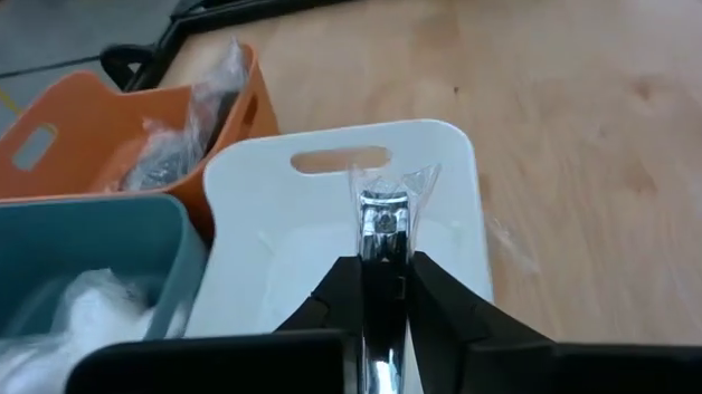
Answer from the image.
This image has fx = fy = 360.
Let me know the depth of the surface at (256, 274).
22.4 cm
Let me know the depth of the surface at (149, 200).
19.5 cm
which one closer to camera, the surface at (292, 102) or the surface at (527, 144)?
The surface at (527, 144)
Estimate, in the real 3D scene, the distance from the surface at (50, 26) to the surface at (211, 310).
423.4 cm
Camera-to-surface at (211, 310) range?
18.2 cm
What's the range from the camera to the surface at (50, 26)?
317.7 cm
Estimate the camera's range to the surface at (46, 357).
17.3 cm
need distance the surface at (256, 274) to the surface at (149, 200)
7.4 cm
